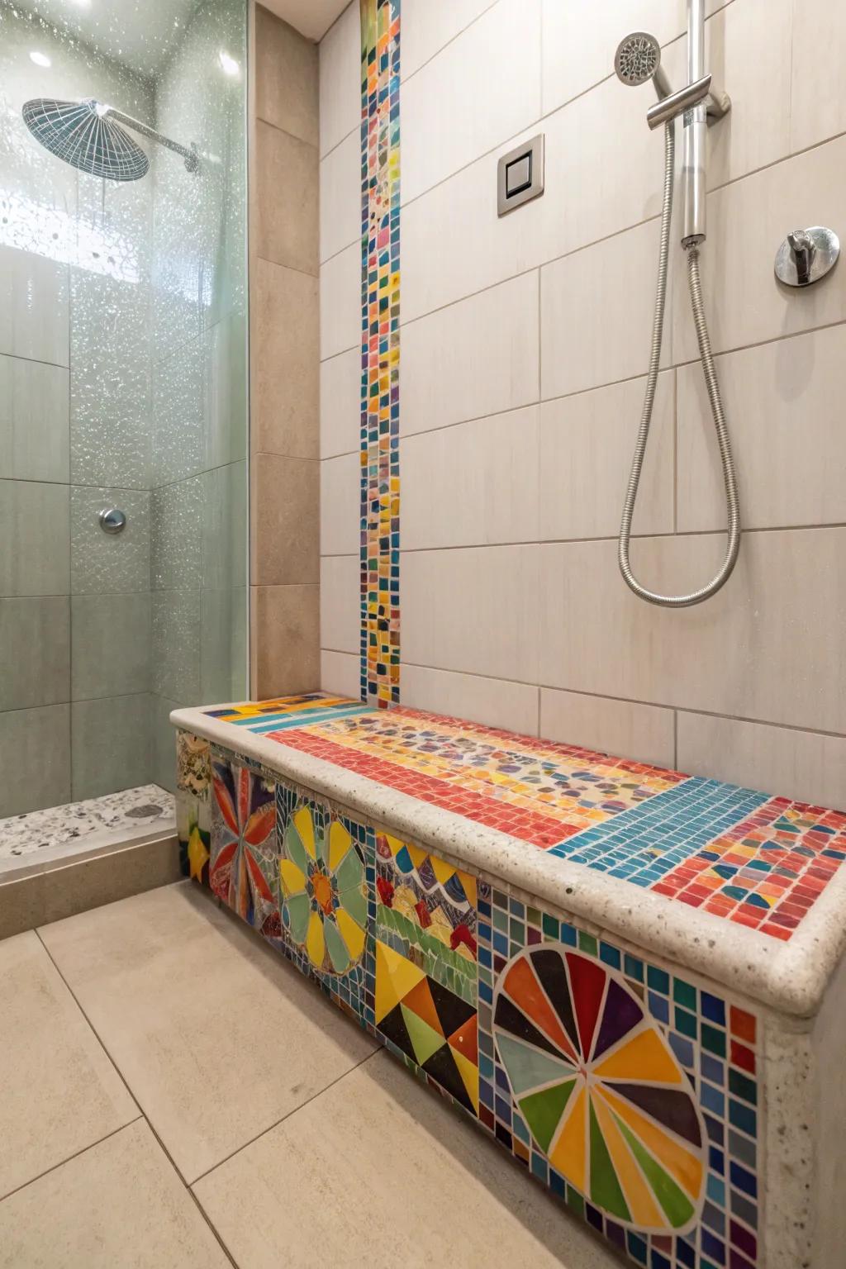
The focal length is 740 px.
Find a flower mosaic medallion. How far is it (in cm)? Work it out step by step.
Position in the image: (600, 1089)
Opposite edges: (521, 952), (682, 1231)
Span in pixels = sqrt((682 - 521)^2 + (1231 - 952)^2) = 322 px
Real span: about 31.0 cm
Distance = focal length * real span / span in pixels = 740 * 31.0 / 322 = 71.2 cm
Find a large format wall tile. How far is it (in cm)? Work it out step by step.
Position in the image: (286, 360)
Opposite edges: (278, 264), (288, 454)
Span in pixels = sqrt((288 - 278)^2 + (454 - 264)^2) = 190 px
Real span: about 41.8 cm
Distance = focal length * real span / span in pixels = 740 * 41.8 / 190 = 162.8 cm
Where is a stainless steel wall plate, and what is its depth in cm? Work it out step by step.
Position in the image: (519, 175)
Opposite edges: (502, 215), (539, 132)
Span in pixels = sqrt((539 - 502)^2 + (215 - 132)^2) = 91 px
Real span: about 14.6 cm
Distance = focal length * real span / span in pixels = 740 * 14.6 / 91 = 118.7 cm
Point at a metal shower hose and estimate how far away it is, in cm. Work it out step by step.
Position in the image: (648, 411)
Opposite edges: (671, 122), (686, 605)
Span in pixels = sqrt((686 - 671)^2 + (605 - 122)^2) = 483 px
Real span: about 60.4 cm
Distance = focal length * real span / span in pixels = 740 * 60.4 / 483 = 92.5 cm
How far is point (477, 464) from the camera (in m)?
1.295
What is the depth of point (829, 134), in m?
0.870
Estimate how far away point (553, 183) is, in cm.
115.4
